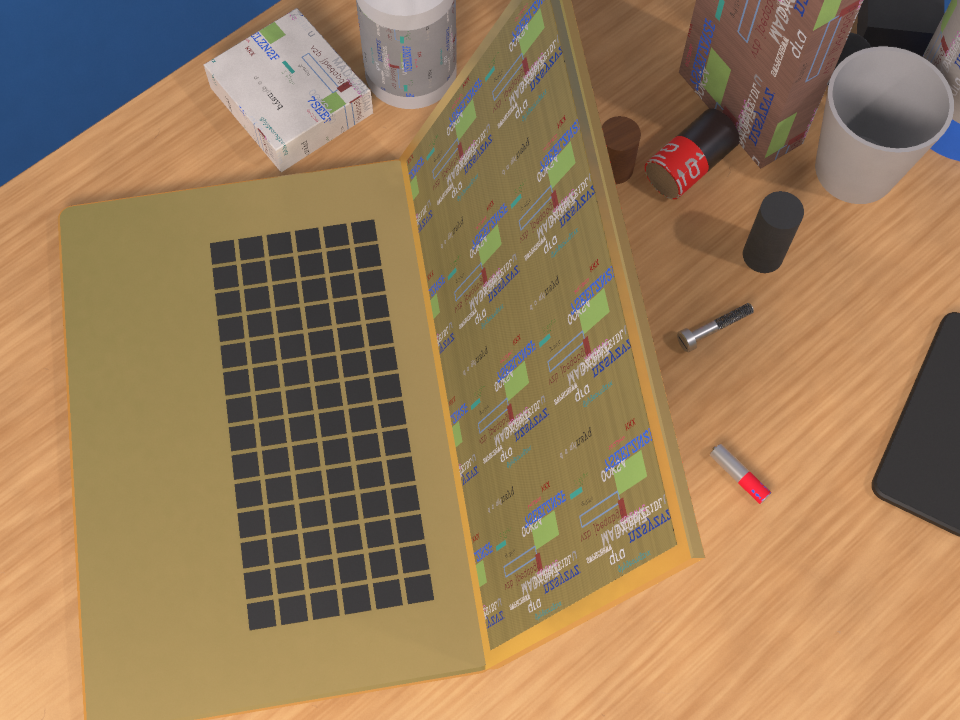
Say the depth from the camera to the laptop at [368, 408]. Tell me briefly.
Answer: Looks like 0.855 m.
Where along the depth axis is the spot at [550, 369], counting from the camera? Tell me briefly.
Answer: Close to 0.737 m.
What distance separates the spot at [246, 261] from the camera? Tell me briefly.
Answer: About 0.897 m from the camera.
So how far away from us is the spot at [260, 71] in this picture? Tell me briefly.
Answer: Maybe 0.935 m.
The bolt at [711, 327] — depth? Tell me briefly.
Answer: Estimated at 0.881 m.
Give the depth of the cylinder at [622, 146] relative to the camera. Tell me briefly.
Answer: I'd say 0.897 m.
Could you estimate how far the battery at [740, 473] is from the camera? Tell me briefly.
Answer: 0.843 m or so.
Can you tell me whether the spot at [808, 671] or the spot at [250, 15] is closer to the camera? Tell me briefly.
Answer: Going with the spot at [808, 671].
